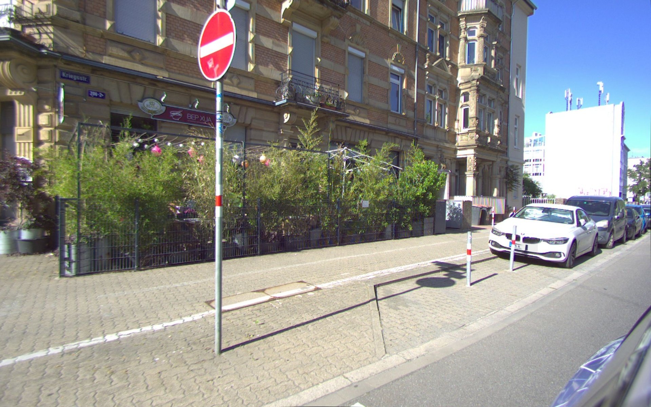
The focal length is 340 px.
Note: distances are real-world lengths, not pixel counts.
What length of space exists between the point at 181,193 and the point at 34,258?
3.08m

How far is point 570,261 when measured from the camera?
776cm

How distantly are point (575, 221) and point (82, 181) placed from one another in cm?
1107

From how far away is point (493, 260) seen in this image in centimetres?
819

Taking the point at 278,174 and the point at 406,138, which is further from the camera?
the point at 406,138

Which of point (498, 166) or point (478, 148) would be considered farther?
point (498, 166)

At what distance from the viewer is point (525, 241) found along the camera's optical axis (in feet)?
26.5

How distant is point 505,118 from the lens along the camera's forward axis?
78.2 ft

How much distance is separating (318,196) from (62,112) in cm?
626

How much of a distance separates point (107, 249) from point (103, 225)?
45 cm

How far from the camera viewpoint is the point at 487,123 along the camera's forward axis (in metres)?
19.9

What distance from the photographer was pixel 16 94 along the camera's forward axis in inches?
300

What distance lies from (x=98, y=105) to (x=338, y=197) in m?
6.51

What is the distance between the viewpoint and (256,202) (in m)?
7.98

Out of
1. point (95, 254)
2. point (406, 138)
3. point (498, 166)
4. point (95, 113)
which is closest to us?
point (95, 254)

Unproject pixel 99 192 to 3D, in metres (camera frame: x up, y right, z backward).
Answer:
(0.11, -3.77, -5.74)

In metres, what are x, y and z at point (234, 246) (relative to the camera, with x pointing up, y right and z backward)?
(-0.99, -1.92, -7.42)

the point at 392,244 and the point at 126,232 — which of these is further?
the point at 392,244

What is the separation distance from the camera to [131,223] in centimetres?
625

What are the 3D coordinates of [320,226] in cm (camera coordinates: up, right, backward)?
(-70, -3, -909)

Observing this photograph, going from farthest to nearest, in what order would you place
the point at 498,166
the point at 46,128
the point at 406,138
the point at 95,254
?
the point at 498,166 > the point at 406,138 > the point at 46,128 > the point at 95,254

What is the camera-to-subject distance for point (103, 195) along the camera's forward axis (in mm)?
5965

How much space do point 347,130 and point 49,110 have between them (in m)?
9.62
